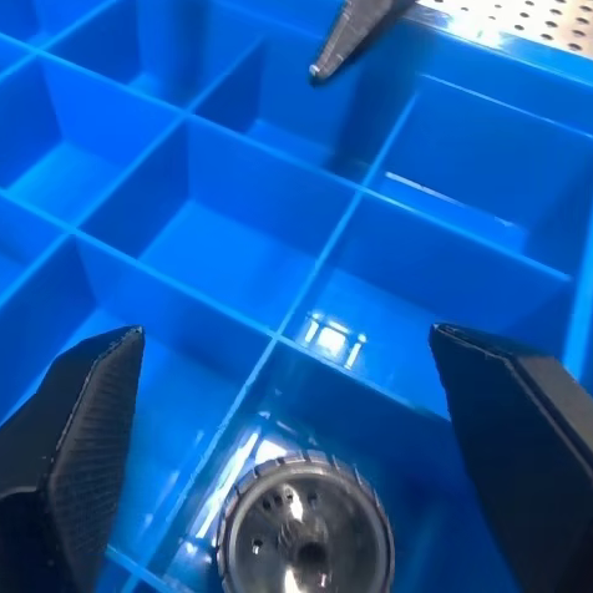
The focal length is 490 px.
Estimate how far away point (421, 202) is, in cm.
17.0
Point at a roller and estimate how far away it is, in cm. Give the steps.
Position in the image: (304, 532)
Edge pixels: (217, 521), (388, 521)
Apparent span = 388 - 217 = 171 px
True span: about 3.5 cm
Distance = focal length * true span / apparent span = 490 * 3.5 / 171 = 10.0 cm
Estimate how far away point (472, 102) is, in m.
0.145
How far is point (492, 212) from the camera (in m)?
0.168
